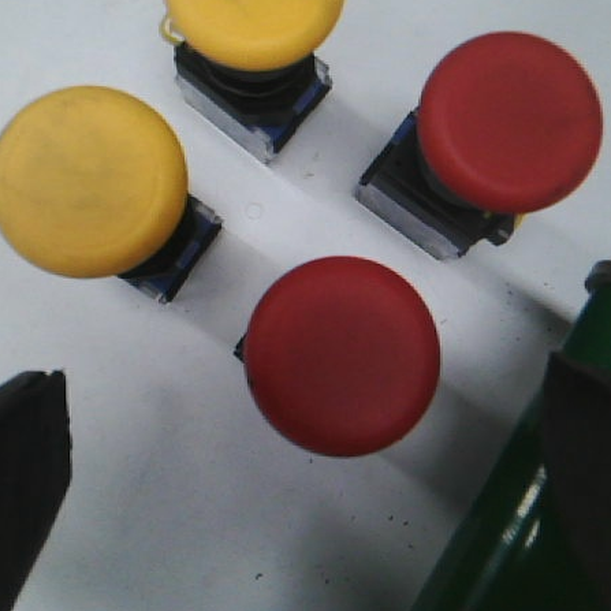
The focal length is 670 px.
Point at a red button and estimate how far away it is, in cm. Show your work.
Location: (341, 349)
Edge pixels: (272, 286), (411, 425)
Apparent span = sqrt((411 - 272)^2 + (425 - 286)^2) = 197 px
Physical span ≈ 3.8 cm
Distance = focal length * physical span / apparent span = 670 * 3.8 / 197 = 12.9 cm
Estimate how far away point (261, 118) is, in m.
0.18
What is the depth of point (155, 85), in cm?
20.9
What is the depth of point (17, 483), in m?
0.08
